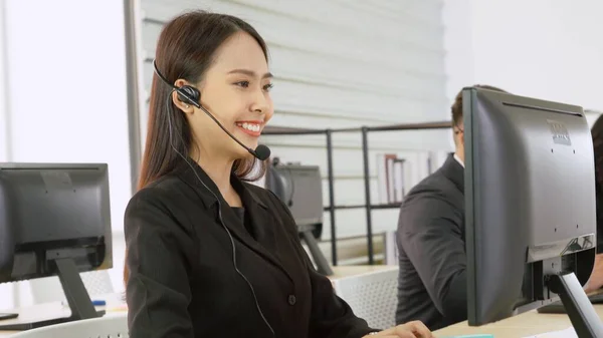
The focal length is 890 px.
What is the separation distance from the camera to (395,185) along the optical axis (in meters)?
5.50

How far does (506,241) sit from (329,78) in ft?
14.0

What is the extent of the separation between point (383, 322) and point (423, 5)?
167 inches

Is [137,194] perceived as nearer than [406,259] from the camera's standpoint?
Yes

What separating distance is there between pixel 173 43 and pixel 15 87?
8.69 ft

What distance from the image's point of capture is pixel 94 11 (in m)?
4.50

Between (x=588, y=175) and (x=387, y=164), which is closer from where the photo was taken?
(x=588, y=175)

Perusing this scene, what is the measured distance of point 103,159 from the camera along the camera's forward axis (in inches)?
176

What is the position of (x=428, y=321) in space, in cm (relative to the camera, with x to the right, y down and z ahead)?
(38, 46, 267)

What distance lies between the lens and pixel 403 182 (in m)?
5.49

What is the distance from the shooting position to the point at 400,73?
6.49 m

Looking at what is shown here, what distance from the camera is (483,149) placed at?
1426mm

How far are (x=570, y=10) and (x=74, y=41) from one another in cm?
361

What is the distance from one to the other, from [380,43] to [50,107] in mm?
2704

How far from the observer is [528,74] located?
6.44 m

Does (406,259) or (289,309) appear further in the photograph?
(406,259)

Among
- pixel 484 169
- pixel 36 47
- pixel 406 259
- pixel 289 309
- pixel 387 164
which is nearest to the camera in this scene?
pixel 484 169

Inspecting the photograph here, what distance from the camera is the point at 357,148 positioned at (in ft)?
19.6

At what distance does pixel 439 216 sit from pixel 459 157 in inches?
10.7

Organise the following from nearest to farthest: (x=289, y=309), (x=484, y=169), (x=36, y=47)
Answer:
(x=484, y=169) < (x=289, y=309) < (x=36, y=47)

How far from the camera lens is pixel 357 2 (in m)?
6.04

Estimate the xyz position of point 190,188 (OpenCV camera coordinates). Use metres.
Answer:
(-0.21, 0.04, 1.66)

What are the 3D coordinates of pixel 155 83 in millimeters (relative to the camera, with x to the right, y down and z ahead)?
(-290, -169, 1772)
